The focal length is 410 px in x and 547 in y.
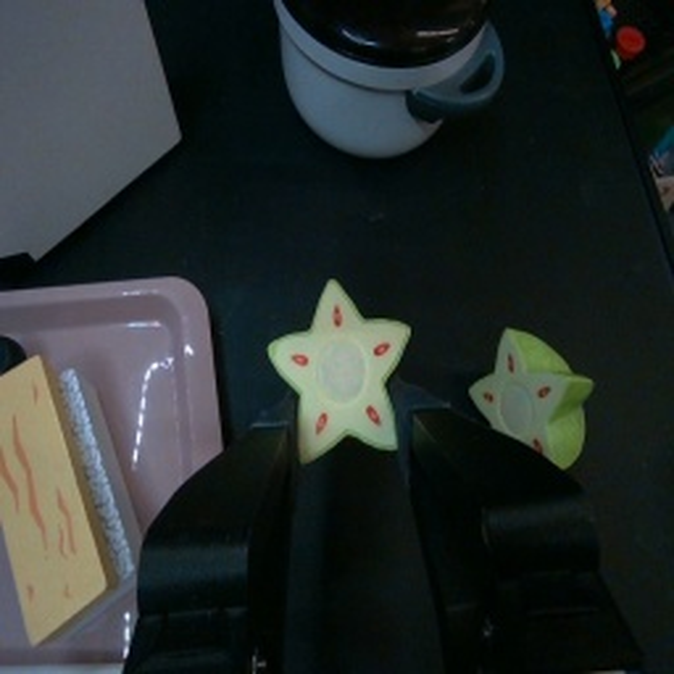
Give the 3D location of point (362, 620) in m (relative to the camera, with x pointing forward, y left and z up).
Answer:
(0.174, -0.014, -0.089)

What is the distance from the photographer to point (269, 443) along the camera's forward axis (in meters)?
0.105

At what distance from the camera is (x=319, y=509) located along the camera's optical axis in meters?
0.186

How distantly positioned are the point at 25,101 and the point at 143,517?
5.55 inches

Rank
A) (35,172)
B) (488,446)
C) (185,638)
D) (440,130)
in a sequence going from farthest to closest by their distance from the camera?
(440,130) → (35,172) → (488,446) → (185,638)

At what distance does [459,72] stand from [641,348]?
149 millimetres

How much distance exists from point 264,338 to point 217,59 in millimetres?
153

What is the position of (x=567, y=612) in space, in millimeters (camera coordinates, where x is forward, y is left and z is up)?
(67, -39, -34)

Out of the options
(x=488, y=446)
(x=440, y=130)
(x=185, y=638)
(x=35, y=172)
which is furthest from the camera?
(x=440, y=130)

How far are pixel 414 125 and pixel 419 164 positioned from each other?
3.1 cm

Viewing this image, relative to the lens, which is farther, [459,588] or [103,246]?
[103,246]

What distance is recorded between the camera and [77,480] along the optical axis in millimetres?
150

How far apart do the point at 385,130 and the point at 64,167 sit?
0.532ft

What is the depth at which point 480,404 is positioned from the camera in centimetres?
19.4

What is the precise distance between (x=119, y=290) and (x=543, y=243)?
0.233 m

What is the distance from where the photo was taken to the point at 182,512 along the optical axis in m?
0.078

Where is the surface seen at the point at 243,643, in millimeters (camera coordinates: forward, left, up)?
(69, 15, -38)

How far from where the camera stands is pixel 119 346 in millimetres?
201

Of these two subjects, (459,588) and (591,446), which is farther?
(591,446)

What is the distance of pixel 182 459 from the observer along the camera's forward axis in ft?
0.612

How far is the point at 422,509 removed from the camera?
0.382 feet

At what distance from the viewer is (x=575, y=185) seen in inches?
9.99
